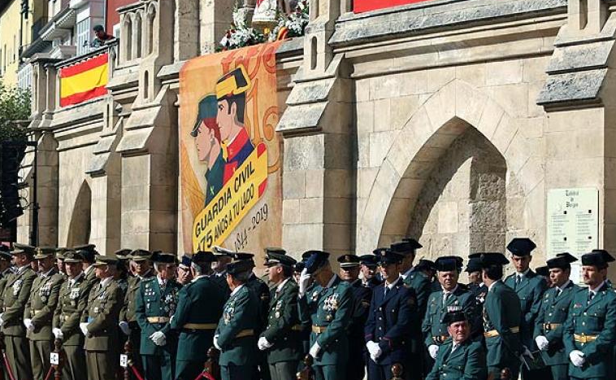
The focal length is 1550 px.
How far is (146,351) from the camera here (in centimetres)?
1559

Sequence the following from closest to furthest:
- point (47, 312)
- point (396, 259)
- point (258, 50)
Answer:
point (396, 259) → point (47, 312) → point (258, 50)

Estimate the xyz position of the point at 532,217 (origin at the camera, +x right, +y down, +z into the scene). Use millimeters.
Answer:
(2420, 296, 16870)

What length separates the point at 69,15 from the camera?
51649mm

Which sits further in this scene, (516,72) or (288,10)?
(288,10)

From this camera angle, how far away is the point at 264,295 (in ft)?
50.0

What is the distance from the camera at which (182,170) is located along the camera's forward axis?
2259 centimetres

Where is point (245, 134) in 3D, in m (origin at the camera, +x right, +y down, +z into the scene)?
(-0.84, -0.75, 21.02)

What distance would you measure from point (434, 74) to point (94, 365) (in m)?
5.34

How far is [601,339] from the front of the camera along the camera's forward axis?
12.6m

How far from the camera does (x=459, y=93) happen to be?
17933 millimetres

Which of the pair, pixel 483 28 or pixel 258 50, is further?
pixel 258 50

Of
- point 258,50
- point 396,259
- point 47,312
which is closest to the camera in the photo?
point 396,259

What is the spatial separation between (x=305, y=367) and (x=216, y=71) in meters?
8.88

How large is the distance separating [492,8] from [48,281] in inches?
227

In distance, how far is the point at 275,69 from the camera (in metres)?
20.6

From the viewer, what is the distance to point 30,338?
17016 millimetres

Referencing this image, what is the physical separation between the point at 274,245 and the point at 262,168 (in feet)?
3.45

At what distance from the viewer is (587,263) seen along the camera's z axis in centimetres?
1286

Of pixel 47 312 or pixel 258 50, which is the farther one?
pixel 258 50

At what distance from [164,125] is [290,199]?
4474 mm

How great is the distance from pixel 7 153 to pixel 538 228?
13.3m

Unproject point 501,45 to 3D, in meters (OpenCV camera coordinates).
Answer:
(2.16, -1.61, 17.43)
